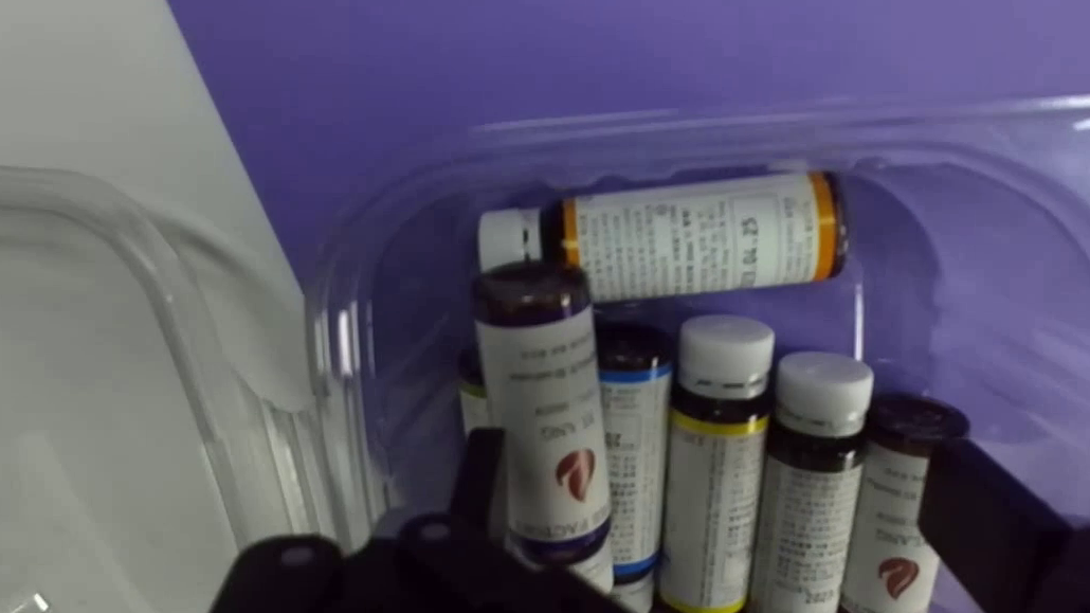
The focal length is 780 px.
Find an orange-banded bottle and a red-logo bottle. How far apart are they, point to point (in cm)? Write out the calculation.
Orange-banded bottle: pixel (702, 239), depth ≈ 15.8 cm
Red-logo bottle: pixel (542, 413), depth ≈ 15.1 cm
Difference in the image plane ≈ 4.8 cm
Depth difference = 15.8 − 15.1 = 0.7 cm
Straight-line distance = √(difference in the image plane² + depth difference²) = √(4.8² + 0.7²) = 4.9 cm
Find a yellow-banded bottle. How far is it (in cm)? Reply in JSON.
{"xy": [719, 507], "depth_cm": 18.5}
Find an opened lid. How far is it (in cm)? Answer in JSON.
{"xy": [51, 413], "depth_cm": 21.3}
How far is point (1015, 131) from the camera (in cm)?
17.3
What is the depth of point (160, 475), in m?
0.219
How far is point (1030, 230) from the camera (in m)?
0.181
